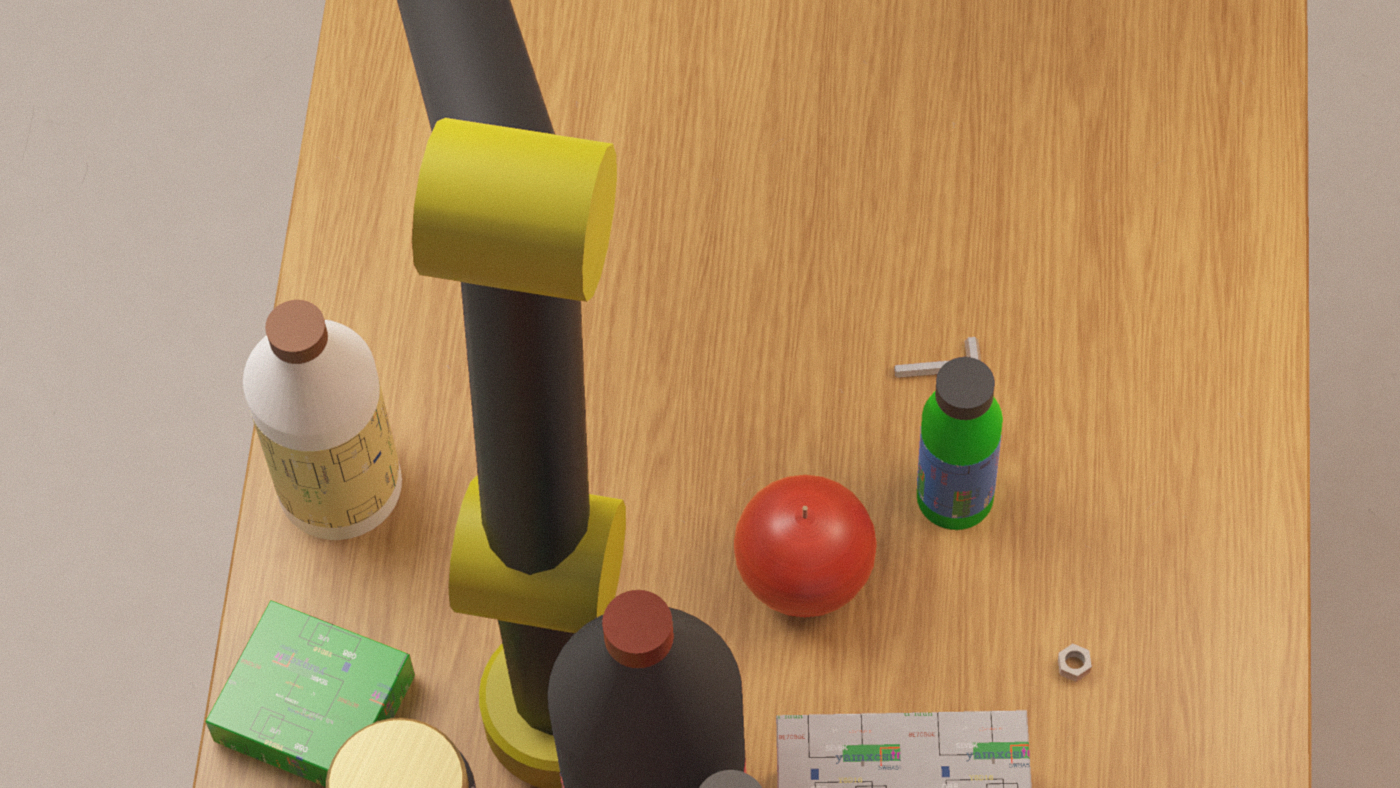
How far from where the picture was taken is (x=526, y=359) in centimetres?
137.3

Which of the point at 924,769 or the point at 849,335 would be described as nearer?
the point at 924,769

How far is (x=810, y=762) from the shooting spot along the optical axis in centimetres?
160.8

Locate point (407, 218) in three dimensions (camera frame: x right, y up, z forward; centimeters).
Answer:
(-16.8, 10.1, 185.6)

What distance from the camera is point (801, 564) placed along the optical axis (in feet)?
5.496

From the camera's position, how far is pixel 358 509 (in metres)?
1.735

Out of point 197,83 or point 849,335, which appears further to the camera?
point 197,83

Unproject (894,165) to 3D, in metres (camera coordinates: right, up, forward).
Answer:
(0.112, 0.132, 1.863)

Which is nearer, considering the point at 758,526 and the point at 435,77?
the point at 435,77

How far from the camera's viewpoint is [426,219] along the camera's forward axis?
4.287 feet

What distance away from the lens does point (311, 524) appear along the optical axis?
1.747 meters

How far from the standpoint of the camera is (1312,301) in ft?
8.387

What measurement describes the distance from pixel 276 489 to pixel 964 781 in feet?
1.347

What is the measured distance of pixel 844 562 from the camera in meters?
1.680

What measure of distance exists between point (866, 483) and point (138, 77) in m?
1.123

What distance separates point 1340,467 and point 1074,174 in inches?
28.01

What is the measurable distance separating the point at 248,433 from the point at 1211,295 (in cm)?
96.0

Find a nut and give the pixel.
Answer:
[1077, 653]
